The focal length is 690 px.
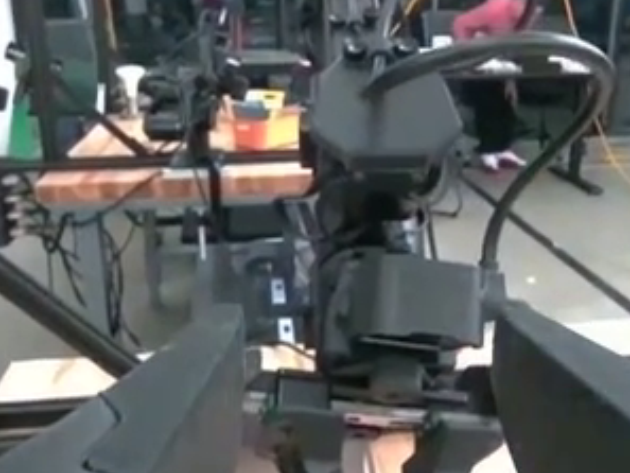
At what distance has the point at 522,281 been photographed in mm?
3169

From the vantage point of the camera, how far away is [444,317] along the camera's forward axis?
0.272 meters

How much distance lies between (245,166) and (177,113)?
0.680 feet

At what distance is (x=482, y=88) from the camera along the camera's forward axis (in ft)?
15.347

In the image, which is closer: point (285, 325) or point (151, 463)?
point (151, 463)

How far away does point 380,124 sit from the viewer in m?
0.291

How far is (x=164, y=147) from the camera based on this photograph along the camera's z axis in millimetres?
1805

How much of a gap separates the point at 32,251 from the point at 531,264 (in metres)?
2.365

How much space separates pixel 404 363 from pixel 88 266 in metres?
1.516

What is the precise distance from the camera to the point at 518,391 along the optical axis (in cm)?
9.6

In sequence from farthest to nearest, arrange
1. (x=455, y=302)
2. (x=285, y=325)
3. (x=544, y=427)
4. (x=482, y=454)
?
1. (x=285, y=325)
2. (x=482, y=454)
3. (x=455, y=302)
4. (x=544, y=427)

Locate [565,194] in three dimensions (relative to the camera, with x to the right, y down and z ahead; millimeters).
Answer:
(1659, -284, 4560)

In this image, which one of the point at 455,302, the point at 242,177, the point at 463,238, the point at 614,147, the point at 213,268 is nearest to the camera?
the point at 455,302

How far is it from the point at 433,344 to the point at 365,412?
0.149 feet

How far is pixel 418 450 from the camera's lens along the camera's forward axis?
0.313m

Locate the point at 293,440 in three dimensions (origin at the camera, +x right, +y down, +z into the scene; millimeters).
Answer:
(-9, 84, 289)

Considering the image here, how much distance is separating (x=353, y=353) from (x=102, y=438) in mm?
241

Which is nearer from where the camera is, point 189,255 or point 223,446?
point 223,446

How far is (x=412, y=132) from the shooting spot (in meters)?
0.288

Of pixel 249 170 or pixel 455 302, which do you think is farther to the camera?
pixel 249 170

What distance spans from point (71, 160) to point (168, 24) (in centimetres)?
287.0

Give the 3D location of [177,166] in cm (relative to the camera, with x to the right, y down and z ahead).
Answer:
(-32.4, -16.6, 162.4)

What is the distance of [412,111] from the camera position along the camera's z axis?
29.4 centimetres
